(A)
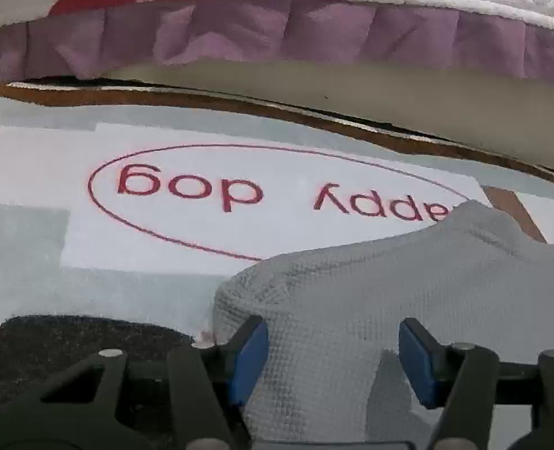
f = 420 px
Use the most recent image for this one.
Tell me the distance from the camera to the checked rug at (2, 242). 17.0 centimeters
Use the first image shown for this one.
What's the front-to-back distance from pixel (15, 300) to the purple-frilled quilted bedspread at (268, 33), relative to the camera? 11.0 centimeters
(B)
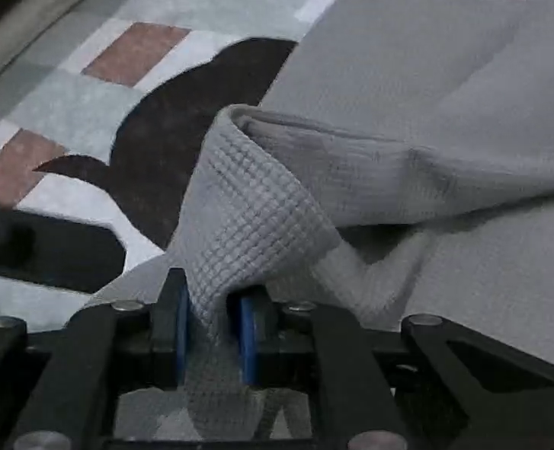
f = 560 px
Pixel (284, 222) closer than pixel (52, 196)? yes
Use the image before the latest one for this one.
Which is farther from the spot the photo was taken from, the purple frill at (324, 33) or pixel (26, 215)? the purple frill at (324, 33)
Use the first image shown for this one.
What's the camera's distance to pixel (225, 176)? 24.5 centimeters
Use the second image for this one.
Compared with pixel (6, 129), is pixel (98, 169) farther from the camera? no
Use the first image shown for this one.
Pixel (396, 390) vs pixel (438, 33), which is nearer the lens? pixel (396, 390)
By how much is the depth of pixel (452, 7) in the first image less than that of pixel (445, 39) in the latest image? 4.0 centimeters
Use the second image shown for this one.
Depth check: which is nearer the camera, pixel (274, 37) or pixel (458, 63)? pixel (458, 63)
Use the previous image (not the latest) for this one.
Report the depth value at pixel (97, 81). 27.5 centimeters
